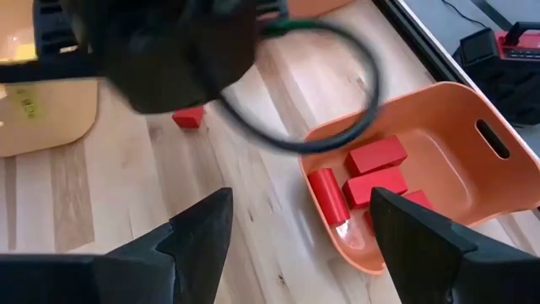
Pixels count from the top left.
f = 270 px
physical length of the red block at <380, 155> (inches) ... 2.6
